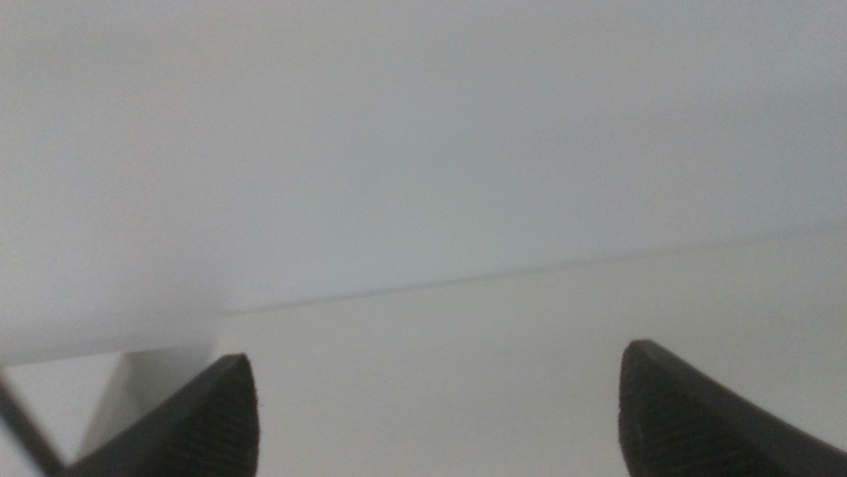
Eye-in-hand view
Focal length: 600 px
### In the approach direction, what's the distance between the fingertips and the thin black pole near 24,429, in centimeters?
approximately 25.0 centimeters

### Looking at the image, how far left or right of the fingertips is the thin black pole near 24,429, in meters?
left 0.289 meters

